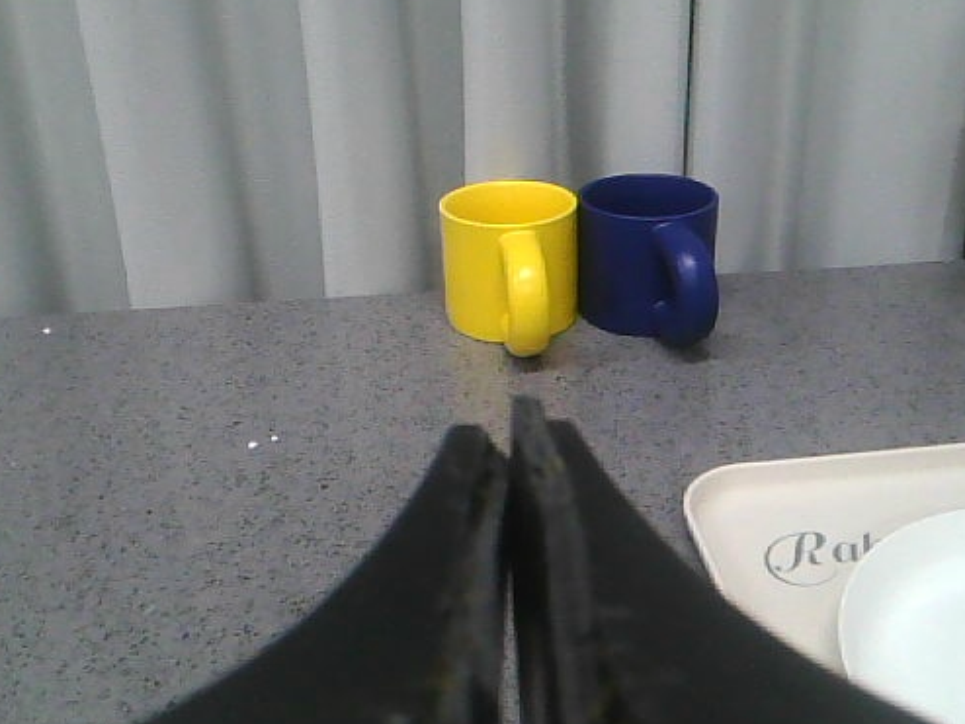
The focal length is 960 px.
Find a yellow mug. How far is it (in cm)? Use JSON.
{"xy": [510, 229], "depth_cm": 57.1}
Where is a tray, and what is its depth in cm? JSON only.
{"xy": [780, 527], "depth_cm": 42.8}
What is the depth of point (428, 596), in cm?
7.7
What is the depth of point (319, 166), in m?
0.646
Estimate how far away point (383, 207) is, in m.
0.664
